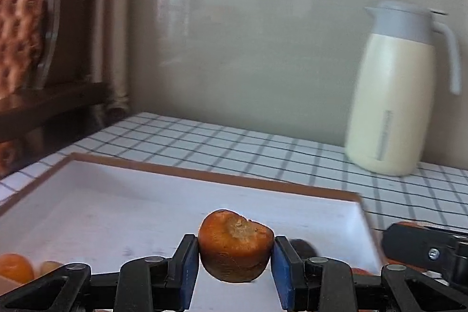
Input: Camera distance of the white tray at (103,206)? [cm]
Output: Roughly 37.1 centimeters.
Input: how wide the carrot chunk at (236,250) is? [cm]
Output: Probably around 3.1 centimeters.
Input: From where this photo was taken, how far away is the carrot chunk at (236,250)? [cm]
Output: Around 13.6 centimeters.
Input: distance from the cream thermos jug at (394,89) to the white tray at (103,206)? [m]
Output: Approximately 0.431 meters.
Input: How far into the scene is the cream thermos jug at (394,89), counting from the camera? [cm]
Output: The depth is 48.8 centimeters.
